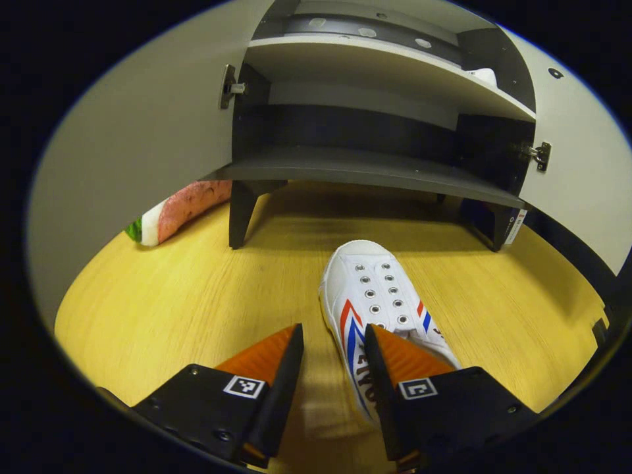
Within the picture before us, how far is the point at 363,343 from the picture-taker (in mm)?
131

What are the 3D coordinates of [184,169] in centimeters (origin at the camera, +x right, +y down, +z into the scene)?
(-9.9, -5.6, 12.7)

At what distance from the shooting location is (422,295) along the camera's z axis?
0.207 m

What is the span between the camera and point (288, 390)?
8.2cm

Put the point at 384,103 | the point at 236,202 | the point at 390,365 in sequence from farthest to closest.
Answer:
the point at 384,103, the point at 236,202, the point at 390,365

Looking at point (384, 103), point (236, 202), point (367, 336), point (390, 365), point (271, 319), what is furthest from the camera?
point (384, 103)

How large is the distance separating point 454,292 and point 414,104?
46.3 cm

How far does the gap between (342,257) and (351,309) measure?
0.228ft

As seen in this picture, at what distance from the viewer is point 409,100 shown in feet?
1.152

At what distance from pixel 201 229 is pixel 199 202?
5.9cm

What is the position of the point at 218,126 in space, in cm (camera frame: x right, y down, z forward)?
(-9.4, -11.6, 15.4)

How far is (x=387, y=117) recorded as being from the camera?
0.386 m

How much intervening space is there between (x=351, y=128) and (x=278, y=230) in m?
0.312

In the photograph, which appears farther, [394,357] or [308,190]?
[308,190]

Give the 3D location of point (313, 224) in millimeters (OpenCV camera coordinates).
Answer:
(-5, -23, 338)

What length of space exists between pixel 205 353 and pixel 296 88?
1.738 ft

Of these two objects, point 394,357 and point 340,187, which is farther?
point 340,187

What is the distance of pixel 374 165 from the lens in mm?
258

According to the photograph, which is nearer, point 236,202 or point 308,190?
point 236,202

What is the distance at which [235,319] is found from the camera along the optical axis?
0.579 ft

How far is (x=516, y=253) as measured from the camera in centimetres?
28.9

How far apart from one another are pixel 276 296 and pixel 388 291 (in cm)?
11.2

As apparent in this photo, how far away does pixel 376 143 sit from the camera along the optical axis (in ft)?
1.403
